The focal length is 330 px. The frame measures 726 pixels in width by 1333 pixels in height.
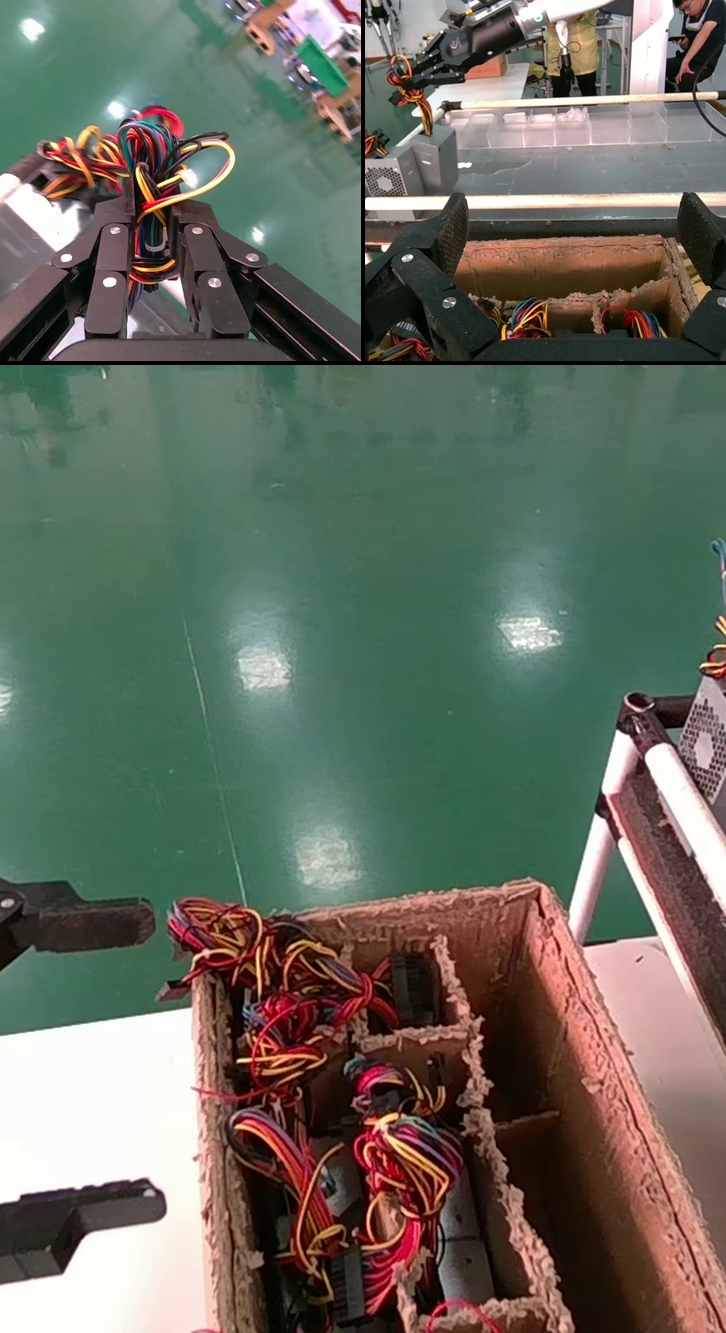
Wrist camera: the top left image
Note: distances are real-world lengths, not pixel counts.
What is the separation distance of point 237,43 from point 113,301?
131.66 inches

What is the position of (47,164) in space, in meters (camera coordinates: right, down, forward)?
(-0.127, -0.016, 0.299)

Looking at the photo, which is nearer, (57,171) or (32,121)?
(57,171)

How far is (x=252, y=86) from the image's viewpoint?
2.88 metres

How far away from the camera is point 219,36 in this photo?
294.0cm

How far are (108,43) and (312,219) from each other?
180.1 centimetres

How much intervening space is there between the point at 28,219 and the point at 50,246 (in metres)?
0.03

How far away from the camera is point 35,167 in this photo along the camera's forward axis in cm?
30.4

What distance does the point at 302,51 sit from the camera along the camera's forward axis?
129.02 inches

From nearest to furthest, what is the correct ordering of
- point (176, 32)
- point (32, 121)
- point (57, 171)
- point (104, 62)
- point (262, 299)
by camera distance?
point (262, 299) < point (57, 171) < point (32, 121) < point (104, 62) < point (176, 32)

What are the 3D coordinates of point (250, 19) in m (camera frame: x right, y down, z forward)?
(0.651, -1.542, 3.287)

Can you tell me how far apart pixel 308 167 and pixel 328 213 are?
394 millimetres

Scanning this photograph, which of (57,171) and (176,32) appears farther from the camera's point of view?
(176,32)

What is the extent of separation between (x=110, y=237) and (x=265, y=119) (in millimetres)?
2744

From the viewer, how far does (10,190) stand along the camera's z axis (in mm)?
272

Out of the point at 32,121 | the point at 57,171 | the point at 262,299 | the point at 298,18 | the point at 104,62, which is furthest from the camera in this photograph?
the point at 298,18

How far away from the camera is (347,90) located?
3.26 m

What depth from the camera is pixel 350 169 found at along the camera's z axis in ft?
11.24

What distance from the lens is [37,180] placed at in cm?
29.1

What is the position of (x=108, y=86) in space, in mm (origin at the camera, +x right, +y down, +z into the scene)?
(-387, -503, 1725)

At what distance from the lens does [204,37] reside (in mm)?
2740

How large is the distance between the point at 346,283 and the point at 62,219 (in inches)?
96.51

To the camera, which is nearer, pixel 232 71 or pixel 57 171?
pixel 57 171
